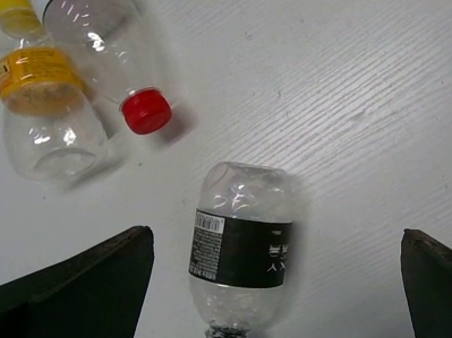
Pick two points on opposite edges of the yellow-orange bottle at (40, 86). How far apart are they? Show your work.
Physical size ~ 5.6 cm
Endpoints: (2, 104), (76, 70)
Size in pixels = sqrt((76 - 2)**2 + (104 - 70)**2) = 81 px
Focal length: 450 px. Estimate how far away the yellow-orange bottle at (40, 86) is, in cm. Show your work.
Depth = focal length * physical size / size in pixels = 450 * 5.6 / 81 = 31.1 cm
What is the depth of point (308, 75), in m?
0.32
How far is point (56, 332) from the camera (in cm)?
9.1
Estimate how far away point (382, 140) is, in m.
0.31
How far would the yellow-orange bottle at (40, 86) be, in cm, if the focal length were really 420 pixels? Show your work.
Depth = focal length * physical size / size in pixels = 420 * 5.6 / 81 = 29.0 cm
